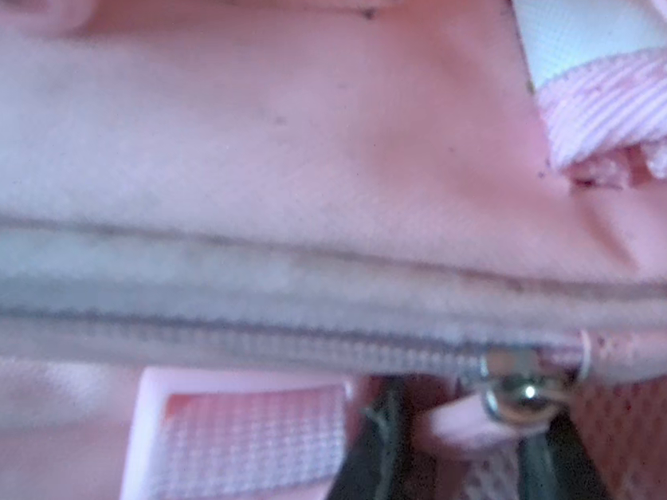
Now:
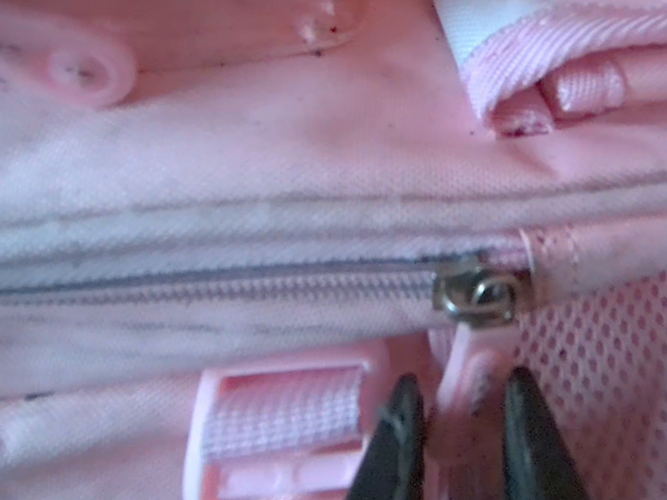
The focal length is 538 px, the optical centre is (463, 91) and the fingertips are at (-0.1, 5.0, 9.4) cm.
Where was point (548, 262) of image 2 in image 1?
[603, 366]
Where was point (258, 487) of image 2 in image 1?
out of view
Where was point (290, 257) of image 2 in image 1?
[300, 319]
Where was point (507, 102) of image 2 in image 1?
[599, 155]
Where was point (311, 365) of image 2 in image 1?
[281, 387]
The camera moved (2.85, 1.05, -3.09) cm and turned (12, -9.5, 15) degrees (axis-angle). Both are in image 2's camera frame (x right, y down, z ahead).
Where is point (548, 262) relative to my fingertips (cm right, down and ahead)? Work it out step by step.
Match in image 1: (603, 366)
Lens distortion: small
With the camera's turn undone = (603, 366) rotated by (-12, 9.5, -15) degrees = (832, 484)
Parallax in x = 832 - 548 = 284 px
Pixels from centre = 832 - 463 = 369 px
Depth = (focal length * move right - pixels from centre * move ahead) / parallax = (538 * 2.85 - 369 * (-3.09)) / 284 = (1533.3 - (-1140.21)) / 284 = 2673.51 / 284 = 9.4 cm
Right of the camera ≈ 1.5 cm
Down from the camera ≈ 2.8 cm
Offset = (right, down, depth) - fingertips = (1.5, 2.8, 9.4) - (-0.1, 5.0, 9.4) = (1.6, -2.2, 0.0) cm
Would the fingertips close on that exact spot? no
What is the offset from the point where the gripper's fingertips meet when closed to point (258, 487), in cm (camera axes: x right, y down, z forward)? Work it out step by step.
Match in image 1: out of view, so can't triangulate
Depth by eye ≈ 9.2 cm
Right of the camera ≈ -3.5 cm
Down from the camera ≈ 6.3 cm
Offset = (right, down, depth) - fingertips = (-3.5, 6.3, 9.2) - (-0.1, 5.0, 9.4) = (-3.4, 1.3, -0.2) cm
Would the fingertips close on that exact spot? maybe
